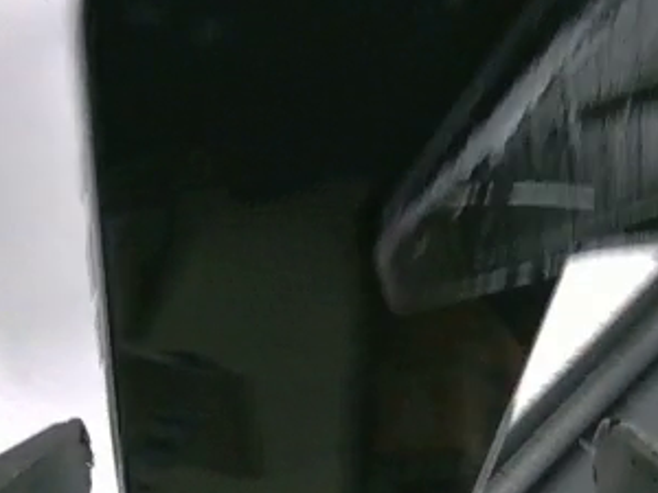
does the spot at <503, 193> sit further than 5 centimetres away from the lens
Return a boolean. True
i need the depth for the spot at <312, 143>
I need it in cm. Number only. 10.7
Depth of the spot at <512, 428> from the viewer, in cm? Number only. 29.8
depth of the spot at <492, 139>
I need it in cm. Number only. 10.4
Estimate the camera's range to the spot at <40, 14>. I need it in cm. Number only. 19.8
